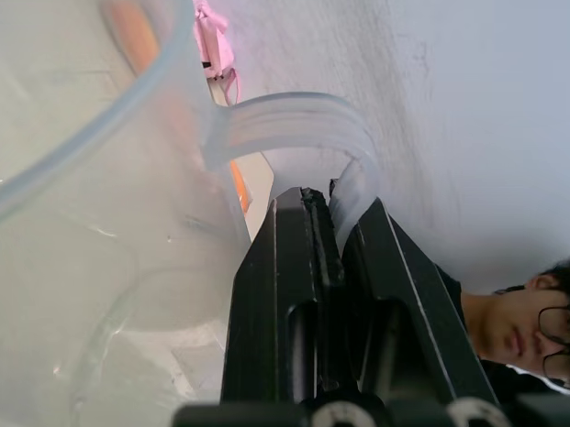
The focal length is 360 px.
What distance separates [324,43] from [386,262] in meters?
0.485

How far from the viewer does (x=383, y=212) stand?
0.228ft

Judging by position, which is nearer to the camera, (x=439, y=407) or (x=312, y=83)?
(x=439, y=407)

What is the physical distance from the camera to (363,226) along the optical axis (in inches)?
2.63

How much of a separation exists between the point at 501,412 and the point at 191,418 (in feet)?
0.150

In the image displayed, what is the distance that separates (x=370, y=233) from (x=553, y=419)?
3.7 cm

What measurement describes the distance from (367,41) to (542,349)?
25.21 inches

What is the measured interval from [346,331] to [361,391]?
11mm

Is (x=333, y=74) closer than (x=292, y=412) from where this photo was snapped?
No

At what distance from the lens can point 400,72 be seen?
19.06 inches

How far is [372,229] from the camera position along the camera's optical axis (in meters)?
0.066

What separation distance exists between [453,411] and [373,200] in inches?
1.49

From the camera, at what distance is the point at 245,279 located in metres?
0.063

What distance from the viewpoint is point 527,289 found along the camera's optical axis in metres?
0.736

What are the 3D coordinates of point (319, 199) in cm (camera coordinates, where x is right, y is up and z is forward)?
(0.7, 0.3, 7.5)

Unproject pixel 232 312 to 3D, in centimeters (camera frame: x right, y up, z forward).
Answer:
(-0.9, -1.7, 6.2)

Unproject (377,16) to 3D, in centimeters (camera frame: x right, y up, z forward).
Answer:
(11.6, 24.7, 44.3)

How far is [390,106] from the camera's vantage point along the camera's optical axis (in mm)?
522

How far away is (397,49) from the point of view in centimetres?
46.3

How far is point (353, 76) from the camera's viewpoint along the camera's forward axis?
1.654ft
